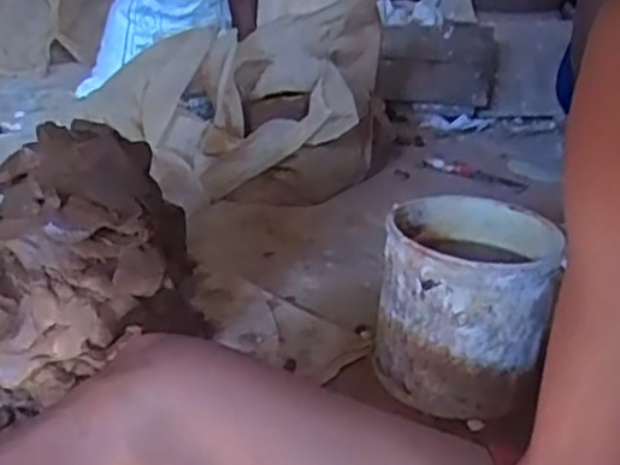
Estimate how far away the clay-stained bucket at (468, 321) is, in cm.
80.7
